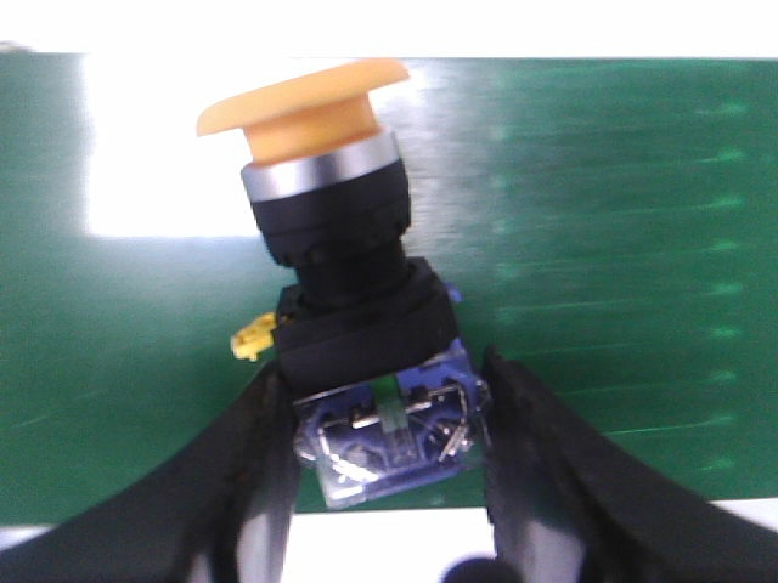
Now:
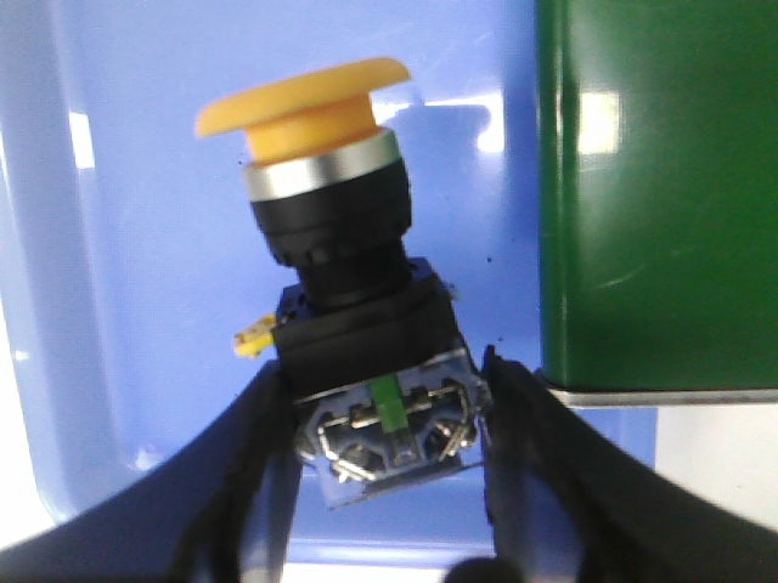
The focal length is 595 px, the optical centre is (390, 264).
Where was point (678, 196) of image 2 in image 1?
out of view
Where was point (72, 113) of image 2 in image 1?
out of view
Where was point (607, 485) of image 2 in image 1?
on the gripper
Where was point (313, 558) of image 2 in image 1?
out of view
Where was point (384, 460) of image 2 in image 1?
moved
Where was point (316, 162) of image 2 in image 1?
moved
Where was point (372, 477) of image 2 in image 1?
moved
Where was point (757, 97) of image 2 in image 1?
out of view
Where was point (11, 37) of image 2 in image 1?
out of view
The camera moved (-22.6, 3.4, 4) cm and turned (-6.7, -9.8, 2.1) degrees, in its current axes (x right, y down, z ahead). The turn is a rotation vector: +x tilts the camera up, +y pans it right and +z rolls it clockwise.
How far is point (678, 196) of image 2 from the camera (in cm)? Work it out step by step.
In image 1: out of view, so can't triangulate
Depth by eye ≈ 17.8 cm
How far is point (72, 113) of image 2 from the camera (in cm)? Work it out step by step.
In image 1: out of view, so can't triangulate
Depth by eye ≈ 25.2 cm
